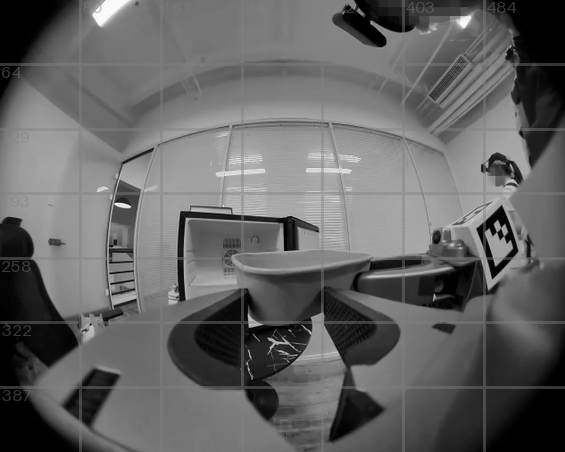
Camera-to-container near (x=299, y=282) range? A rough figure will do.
about 8 centimeters

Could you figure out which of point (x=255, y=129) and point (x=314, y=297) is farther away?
point (x=255, y=129)

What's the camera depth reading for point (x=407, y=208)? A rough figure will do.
about 107 centimeters

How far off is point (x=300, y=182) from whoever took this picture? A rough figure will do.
about 112 centimeters

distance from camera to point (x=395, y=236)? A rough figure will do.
about 103 centimeters

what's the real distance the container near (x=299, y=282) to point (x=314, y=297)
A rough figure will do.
about 2 centimeters

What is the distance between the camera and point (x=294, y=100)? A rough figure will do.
about 127 centimeters

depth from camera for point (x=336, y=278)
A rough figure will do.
about 10 centimeters

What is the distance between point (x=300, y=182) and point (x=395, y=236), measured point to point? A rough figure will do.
about 102 centimeters

